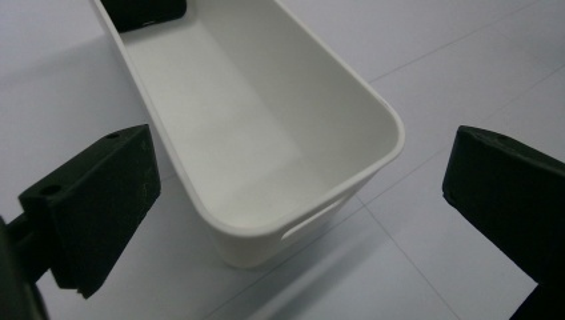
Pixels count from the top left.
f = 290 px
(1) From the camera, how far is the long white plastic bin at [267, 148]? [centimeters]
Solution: roughly 22.6 cm
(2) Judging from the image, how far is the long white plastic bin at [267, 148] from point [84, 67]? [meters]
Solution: roughly 0.179 m
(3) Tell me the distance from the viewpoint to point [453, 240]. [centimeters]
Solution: roughly 20.7 cm
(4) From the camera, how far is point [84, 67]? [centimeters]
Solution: roughly 25.1 cm
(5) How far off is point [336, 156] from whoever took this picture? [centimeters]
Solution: roughly 18.5 cm
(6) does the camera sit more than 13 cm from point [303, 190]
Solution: yes
